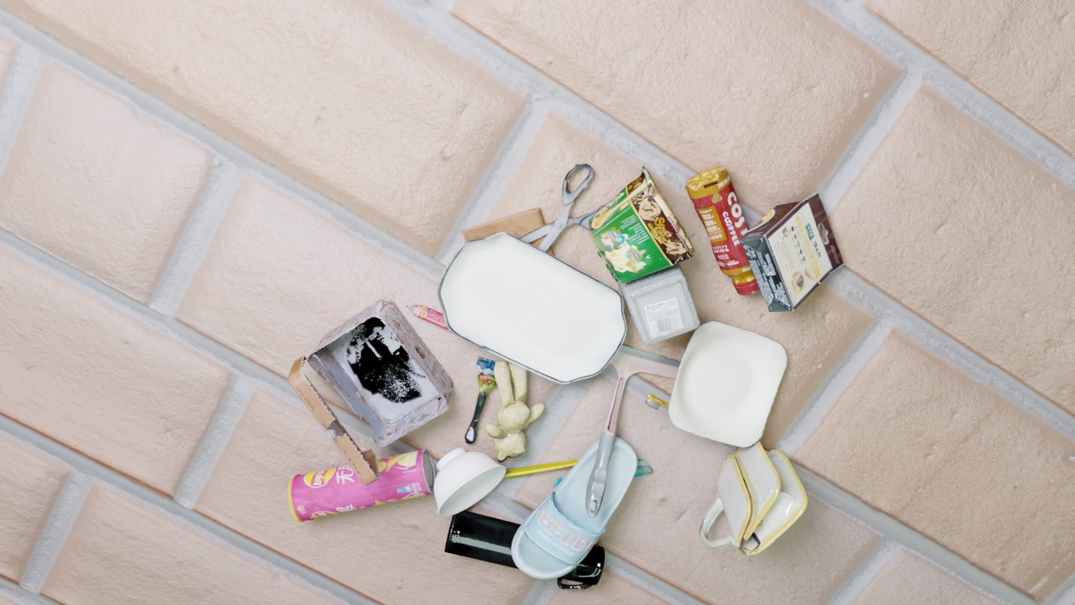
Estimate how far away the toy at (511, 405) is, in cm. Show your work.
Opposite edges: (514, 364), (500, 461)
Real span across the view ~ 14.3 cm
Apparent span = sqrt((514 - 500)**2 + (461 - 364)**2) = 98 px
Focal length ~ 770 px
Depth = focal length * real span / apparent span = 770 * 14.3 / 98 = 112.4 cm
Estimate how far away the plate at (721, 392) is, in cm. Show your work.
Opposite edges: (746, 330), (706, 438)
Real span across the view ~ 16.5 cm
Apparent span = sqrt((746 - 706)**2 + (438 - 330)**2) = 115 px
Depth = focal length * real span / apparent span = 770 * 16.5 / 115 = 110.5 cm
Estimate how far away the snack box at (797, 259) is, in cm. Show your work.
Opposite edges: (775, 207), (809, 295)
Real span across the view ~ 12.6 cm
Apparent span = sqrt((809 - 775)**2 + (295 - 207)**2) = 94 px
Depth = focal length * real span / apparent span = 770 * 12.6 / 94 = 103.2 cm
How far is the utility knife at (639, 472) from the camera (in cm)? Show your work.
Opposite edges: (555, 487), (651, 466)
Real span across the view ~ 15.1 cm
Apparent span = sqrt((651 - 555)**2 + (487 - 466)**2) = 98 px
Depth = focal length * real span / apparent span = 770 * 15.1 / 98 = 118.6 cm
